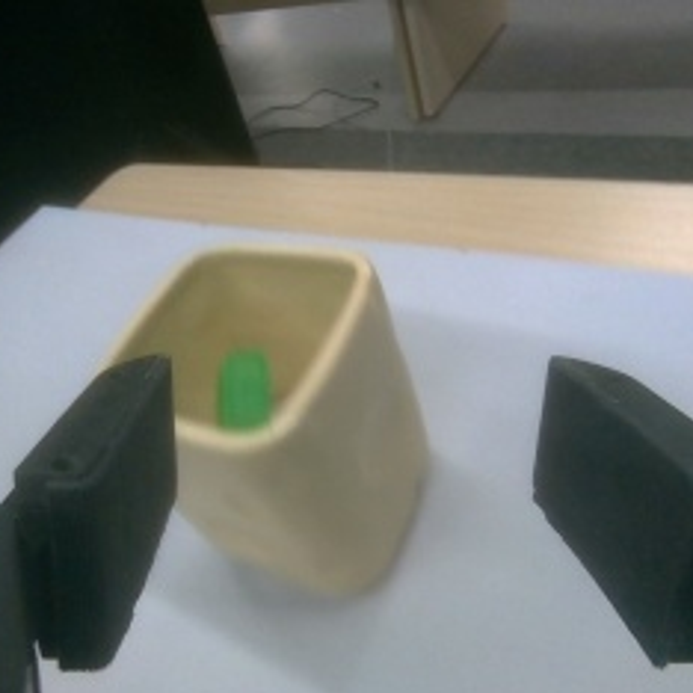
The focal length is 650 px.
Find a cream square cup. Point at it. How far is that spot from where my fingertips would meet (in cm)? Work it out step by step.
Where the fingertips would meet: at (349, 393), depth ≈ 11.2 cm
Cream square cup: at (300, 487), depth ≈ 19.0 cm
Forward = object depth − fingertip depth = 19.0 − 11.2 = 7.8 cm
Right of the fingertips ≈ -0.8 cm
Down from the fingertips ≈ 3.2 cm
Straight-line distance = √(forward² + right² + down²) = √(7.8² + (-0.8)² + 3.2²) = 8.5 cm
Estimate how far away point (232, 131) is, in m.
1.400
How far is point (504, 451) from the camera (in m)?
0.276
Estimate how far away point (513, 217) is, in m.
0.407
